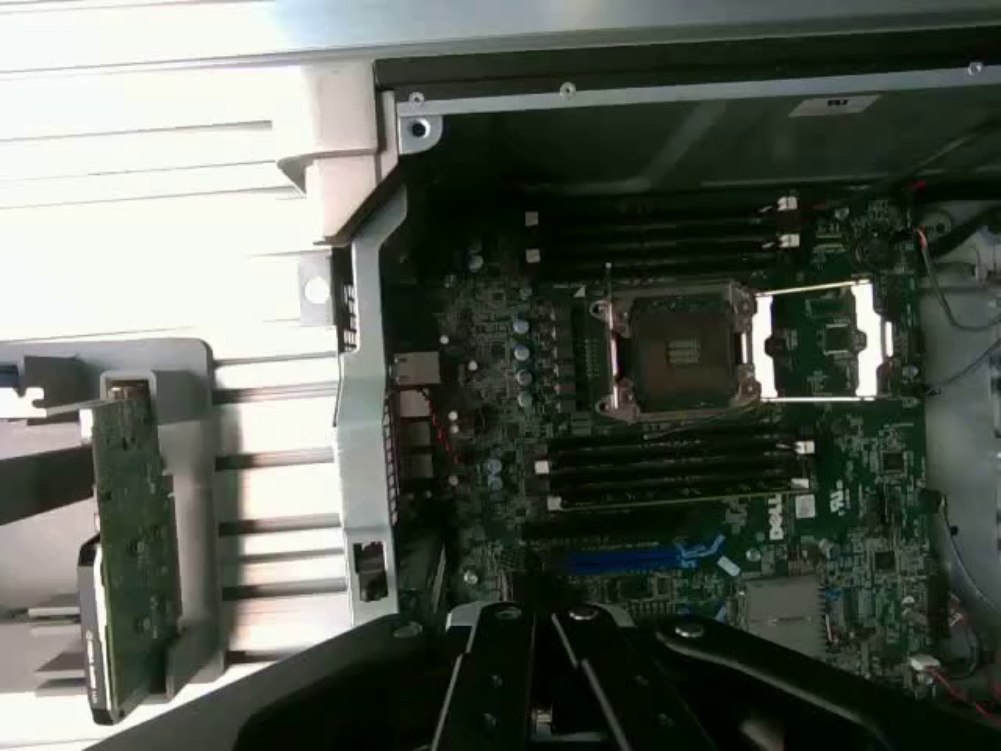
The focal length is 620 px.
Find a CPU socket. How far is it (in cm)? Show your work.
Position in the image: (679, 340)
Opposite edges: (609, 356), (751, 347)
Size in pixels = √((751 − 609)² + (356 − 347)²) = 142 px
True size ≈ 8.2 cm
Depth = focal length × true size / size in pixels = 620 × 8.2 / 142 = 35.8 cm
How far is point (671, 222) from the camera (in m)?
0.349
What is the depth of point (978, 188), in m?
0.364
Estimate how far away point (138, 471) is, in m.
0.314
